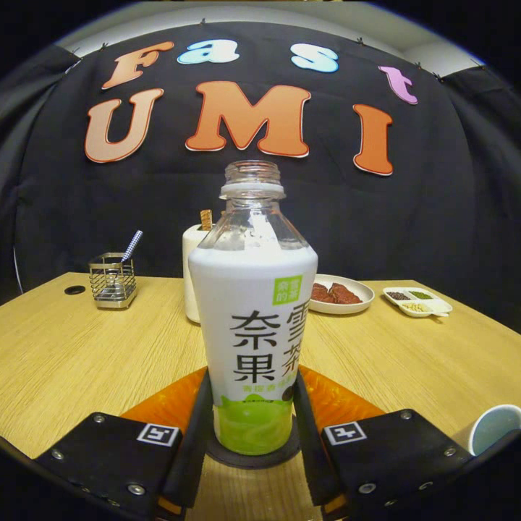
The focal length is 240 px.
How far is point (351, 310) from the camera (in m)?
0.35
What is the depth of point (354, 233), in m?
0.65
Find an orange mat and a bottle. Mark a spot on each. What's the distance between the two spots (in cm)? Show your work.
Orange mat: at (341, 402), depth ~ 9.1 cm
Bottle: at (252, 310), depth ~ 8.7 cm
Difference across the image ~ 7.0 cm
Depth difference = 9.1 - 8.7 = 0.4 cm
Straight-line distance = sqrt(difference across the image**2 + depth difference**2) = sqrt(7.0**2 + 0.4**2) = 7.0 cm
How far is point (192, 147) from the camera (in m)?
0.54
